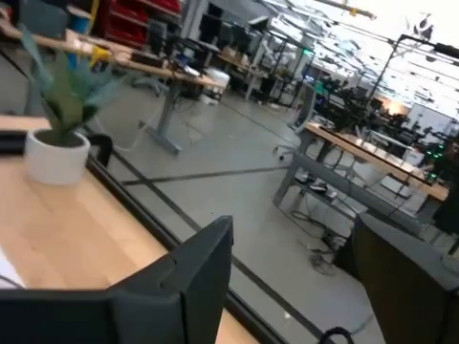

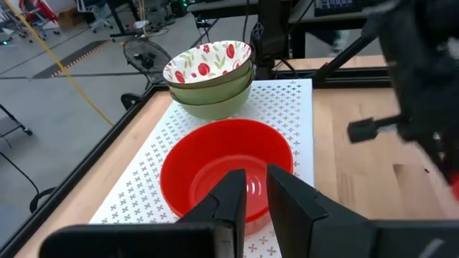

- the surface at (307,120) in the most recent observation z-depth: 31 cm.
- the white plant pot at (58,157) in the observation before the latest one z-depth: 56 cm.
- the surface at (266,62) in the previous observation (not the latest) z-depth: 520 cm.
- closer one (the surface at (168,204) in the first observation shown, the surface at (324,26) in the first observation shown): The surface at (168,204) in the first observation shown.
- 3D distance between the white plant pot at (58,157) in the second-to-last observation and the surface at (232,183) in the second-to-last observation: 247 cm.
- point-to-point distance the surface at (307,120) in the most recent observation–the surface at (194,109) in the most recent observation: 15 cm.
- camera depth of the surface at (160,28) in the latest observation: 442 cm.
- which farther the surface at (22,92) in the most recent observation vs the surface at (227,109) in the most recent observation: The surface at (22,92) in the most recent observation.
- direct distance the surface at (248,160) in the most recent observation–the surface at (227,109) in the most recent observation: 7 cm.
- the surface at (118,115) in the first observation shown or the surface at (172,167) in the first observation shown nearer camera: The surface at (172,167) in the first observation shown.
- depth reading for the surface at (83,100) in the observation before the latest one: 54 cm.
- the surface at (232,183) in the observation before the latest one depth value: 301 cm.
